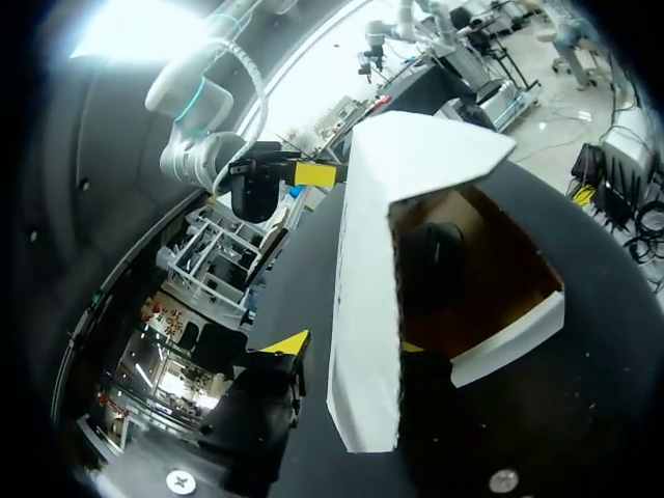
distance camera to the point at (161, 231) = 115.3 in
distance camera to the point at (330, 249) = 16.6 in
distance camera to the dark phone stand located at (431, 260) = 6.6 in
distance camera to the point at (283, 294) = 20.7 in
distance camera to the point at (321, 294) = 13.6 in
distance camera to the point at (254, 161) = 8.3 in
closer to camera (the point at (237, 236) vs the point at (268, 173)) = the point at (268, 173)
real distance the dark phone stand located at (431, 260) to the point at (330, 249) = 10.7 in
